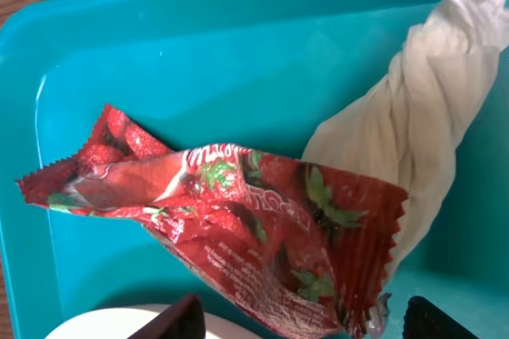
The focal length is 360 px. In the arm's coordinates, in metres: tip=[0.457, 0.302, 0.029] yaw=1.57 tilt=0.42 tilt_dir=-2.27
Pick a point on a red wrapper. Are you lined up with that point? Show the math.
Red wrapper: pixel (277, 223)
Going straight down, the gripper lands at: (301, 315)
Gap right in the image ≈ -0.005 m
Gap up in the image ≈ 0.025 m
Image right, in the arm's axes = (cos(yaw), sin(yaw)) = (cos(1.57), sin(1.57)) = (0.001, 1.000)
Image up, in the arm's axes = (-sin(yaw), cos(yaw)) = (-1.000, 0.001)
Move = gap right × image right + gap up × image up = -0.005 × (0.001, 1.000) + 0.025 × (-1.000, 0.001) = (-0.025, -0.005) m
Goal = tip + move = (0.457, 0.302) + (-0.025, -0.005) = (0.432, 0.297) m
Distance to move = √((-0.025)² + (-0.005)²) = 0.025 m
Lined up (within 0.02 m)? 0.025 ≥ 0.02, so no
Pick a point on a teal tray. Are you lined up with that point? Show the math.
Teal tray: pixel (230, 62)
Going straight down, the gripper lands at: (301, 315)
Gap right in the image ≈ -0.038 m
Gap up in the image ≈ 0.070 m
Image right, in the arm's axes = (cos(yaw), sin(yaw)) = (cos(1.57), sin(1.57)) = (0.001, 1.000)
Image up, in the arm's axes = (-sin(yaw), cos(yaw)) = (-1.000, 0.001)
Move = gap right × image right + gap up × image up = -0.038 × (0.001, 1.000) + 0.070 × (-1.000, 0.001) = (-0.070, -0.038) m
Goal = tip + move = (0.457, 0.302) + (-0.070, -0.038) = (0.387, 0.264) m
Distance to move = √((-0.070)² + (-0.038)²) = 0.080 m
Lined up (within 0.02 m)? 0.080 ≥ 0.02, so no
